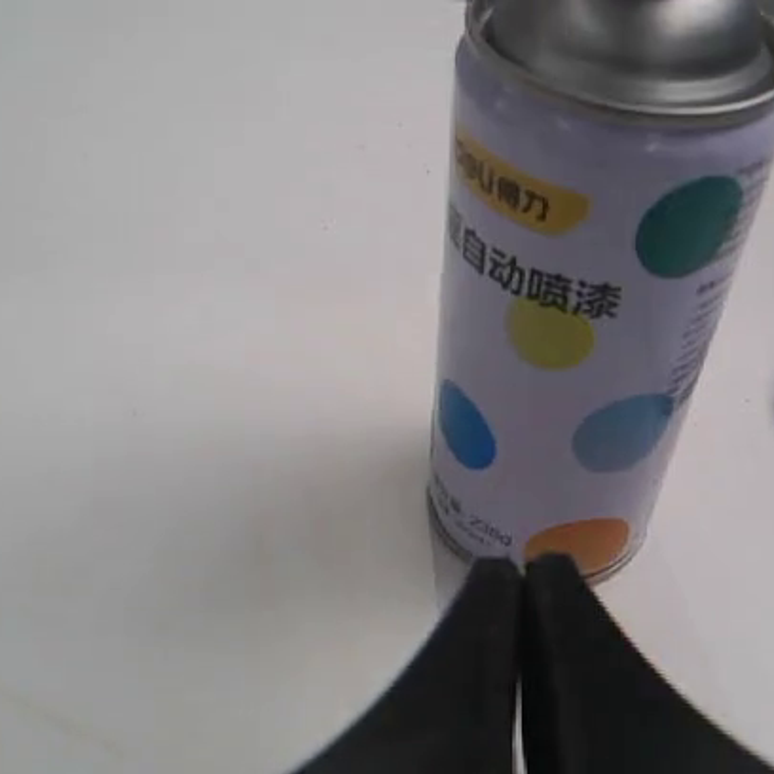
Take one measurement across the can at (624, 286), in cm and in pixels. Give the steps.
Physical size: about 5.5 cm
Edges: (443, 274), (725, 293)
Apparent size = sqrt((725 - 443)^2 + (293 - 274)^2) = 283 px
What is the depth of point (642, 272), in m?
0.161
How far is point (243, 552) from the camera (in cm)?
23.3
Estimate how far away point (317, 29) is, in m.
0.440
